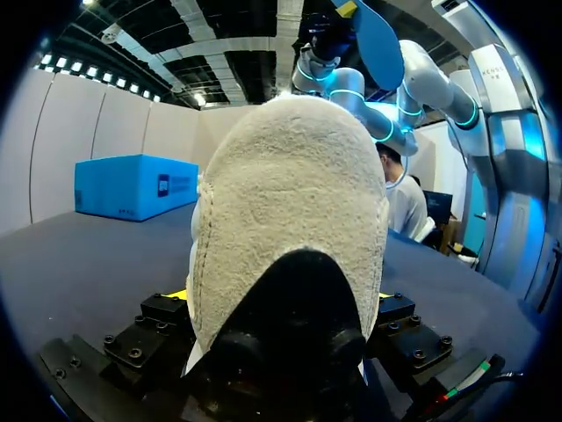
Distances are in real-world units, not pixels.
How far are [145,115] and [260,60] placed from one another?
11.438ft

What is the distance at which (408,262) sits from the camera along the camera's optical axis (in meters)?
0.242

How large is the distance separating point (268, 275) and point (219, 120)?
281.1 cm

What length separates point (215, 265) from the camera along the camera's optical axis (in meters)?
0.052

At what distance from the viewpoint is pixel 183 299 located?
7.3cm

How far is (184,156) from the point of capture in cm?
244.8

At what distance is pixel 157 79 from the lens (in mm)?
3386

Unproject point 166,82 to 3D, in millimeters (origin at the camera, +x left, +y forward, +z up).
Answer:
(3388, 3714, 3989)

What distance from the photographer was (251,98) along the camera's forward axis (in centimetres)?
493.2

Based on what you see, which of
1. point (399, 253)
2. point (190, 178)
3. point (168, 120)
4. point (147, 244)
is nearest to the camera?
point (147, 244)

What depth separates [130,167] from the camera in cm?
28.3

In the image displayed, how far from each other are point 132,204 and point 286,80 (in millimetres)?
5462

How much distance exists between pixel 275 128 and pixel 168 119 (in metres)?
2.811

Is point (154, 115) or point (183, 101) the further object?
point (183, 101)

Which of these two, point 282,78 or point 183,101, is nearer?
point 282,78

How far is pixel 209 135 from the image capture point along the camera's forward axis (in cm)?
240.8

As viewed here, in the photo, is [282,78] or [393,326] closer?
[393,326]

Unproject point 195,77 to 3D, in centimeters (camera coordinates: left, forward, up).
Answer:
(246.7, 393.4, 403.6)

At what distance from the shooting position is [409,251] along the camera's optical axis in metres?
0.291

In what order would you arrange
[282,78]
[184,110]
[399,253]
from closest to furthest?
1. [399,253]
2. [184,110]
3. [282,78]

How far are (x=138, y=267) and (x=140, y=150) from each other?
8.168 feet

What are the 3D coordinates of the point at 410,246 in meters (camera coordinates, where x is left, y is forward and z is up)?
(-0.285, 0.327, -0.068)

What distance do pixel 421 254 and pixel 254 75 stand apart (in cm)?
569.9
